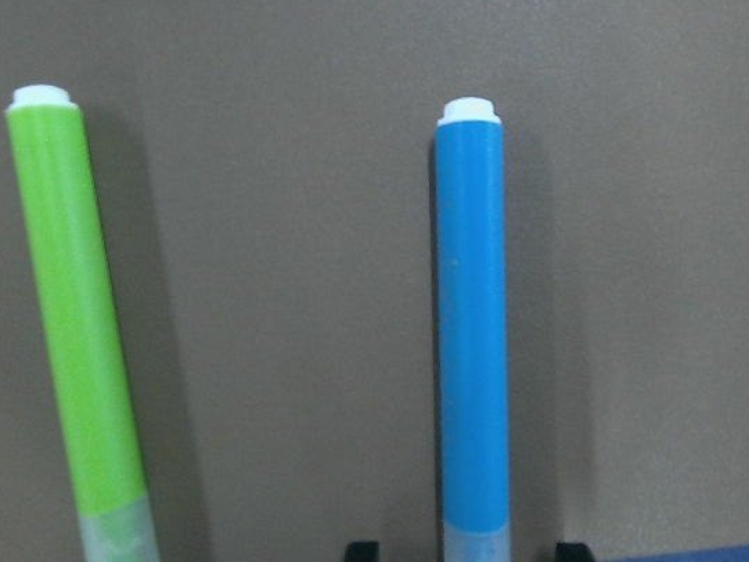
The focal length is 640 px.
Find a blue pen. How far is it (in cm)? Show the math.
Location: (468, 132)
Edges: (438, 331), (504, 329)
Apparent size = √((504 - 438)² + (331 - 329)²) = 66 px
Physical size ≈ 1.4 cm
Depth = focal length × physical size / apparent size = 640 × 1.4 / 66 = 13.6 cm
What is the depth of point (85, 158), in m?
0.147
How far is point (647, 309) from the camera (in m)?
0.154
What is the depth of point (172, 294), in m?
0.153
